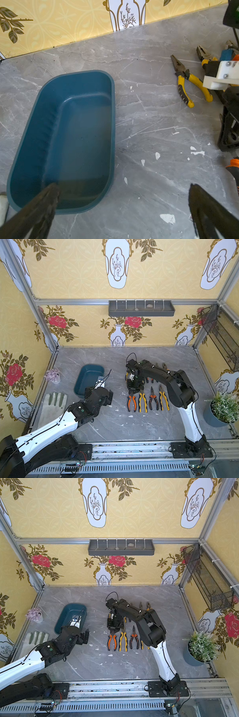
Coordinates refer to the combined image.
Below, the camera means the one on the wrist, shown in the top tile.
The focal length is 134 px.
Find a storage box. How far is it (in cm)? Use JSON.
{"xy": [63, 134], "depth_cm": 29.8}
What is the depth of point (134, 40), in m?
0.43
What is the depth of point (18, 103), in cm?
37.2
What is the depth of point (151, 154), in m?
0.25
